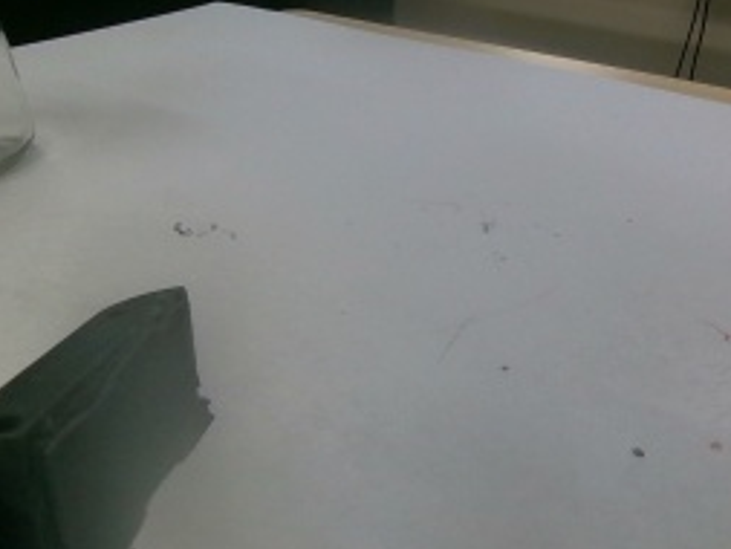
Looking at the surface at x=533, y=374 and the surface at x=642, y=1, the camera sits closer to the surface at x=533, y=374.
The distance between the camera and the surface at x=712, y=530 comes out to 14.4 centimeters.
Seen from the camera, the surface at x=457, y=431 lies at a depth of 17.5 centimeters.
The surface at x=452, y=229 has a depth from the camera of 26.5 centimeters.
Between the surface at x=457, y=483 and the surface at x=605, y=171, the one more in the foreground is the surface at x=457, y=483.
